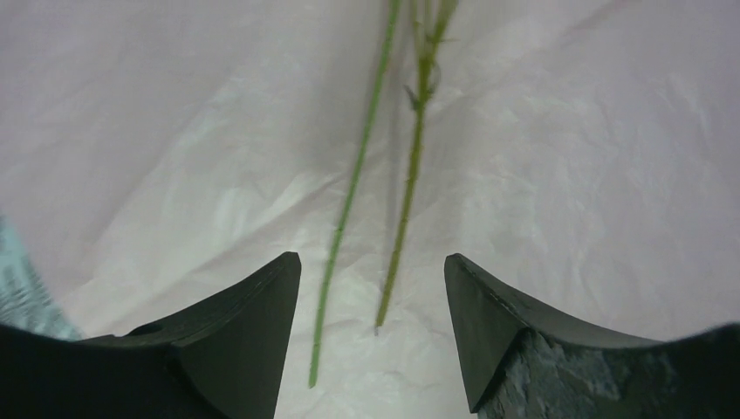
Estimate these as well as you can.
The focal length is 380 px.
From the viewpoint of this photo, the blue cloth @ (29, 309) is 30.4 centimetres away.
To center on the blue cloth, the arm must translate left.
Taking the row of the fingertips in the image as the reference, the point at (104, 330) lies below it.
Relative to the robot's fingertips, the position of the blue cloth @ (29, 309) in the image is lower.
